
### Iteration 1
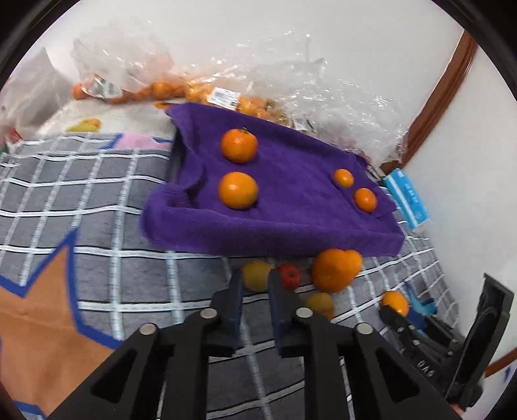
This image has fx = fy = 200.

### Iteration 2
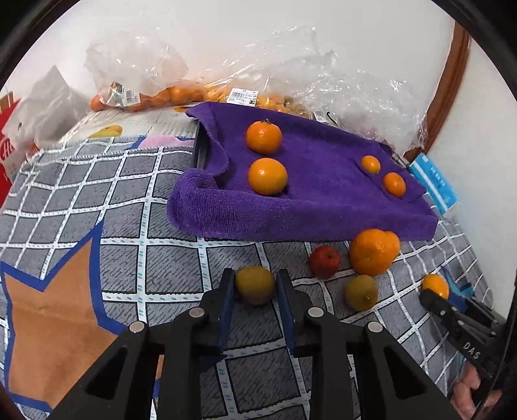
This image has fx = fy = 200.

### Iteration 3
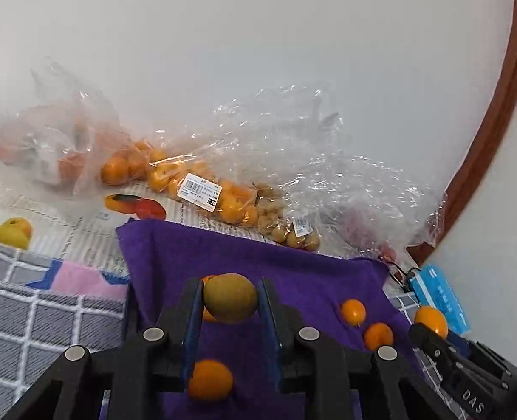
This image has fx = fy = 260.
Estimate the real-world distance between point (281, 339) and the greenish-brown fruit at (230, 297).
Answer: 3.6cm
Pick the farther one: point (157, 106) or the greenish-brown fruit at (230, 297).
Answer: point (157, 106)
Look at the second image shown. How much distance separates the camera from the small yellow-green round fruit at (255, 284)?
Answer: 10.8cm
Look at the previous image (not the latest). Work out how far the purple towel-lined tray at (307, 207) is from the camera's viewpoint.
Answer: 13.5cm
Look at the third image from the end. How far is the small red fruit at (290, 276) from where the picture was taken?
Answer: 14.8cm
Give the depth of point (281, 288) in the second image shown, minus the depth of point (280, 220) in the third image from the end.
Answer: -9.7cm
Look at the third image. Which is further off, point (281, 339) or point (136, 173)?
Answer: point (136, 173)
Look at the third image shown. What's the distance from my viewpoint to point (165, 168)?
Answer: 35.0cm
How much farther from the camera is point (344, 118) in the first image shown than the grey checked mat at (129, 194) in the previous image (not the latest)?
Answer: 19.7cm
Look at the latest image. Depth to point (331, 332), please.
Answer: 27.4cm
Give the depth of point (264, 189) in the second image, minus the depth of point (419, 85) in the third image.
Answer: -25.5cm
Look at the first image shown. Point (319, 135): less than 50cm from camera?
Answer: yes
